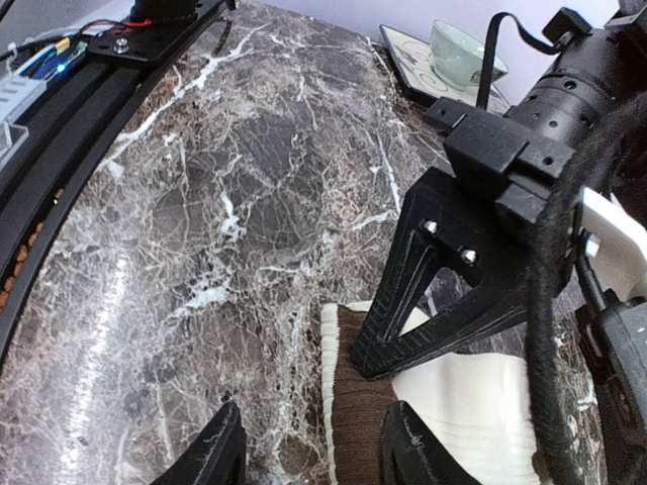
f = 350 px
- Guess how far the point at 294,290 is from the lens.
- 16.7 centimetres
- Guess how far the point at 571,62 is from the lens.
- 11.3 centimetres
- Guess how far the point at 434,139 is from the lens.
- 30.9 centimetres
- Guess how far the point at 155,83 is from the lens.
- 22.3 centimetres
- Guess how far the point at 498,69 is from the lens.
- 35.4 centimetres
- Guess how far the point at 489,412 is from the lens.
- 15.2 centimetres
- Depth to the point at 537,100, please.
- 11.8 centimetres
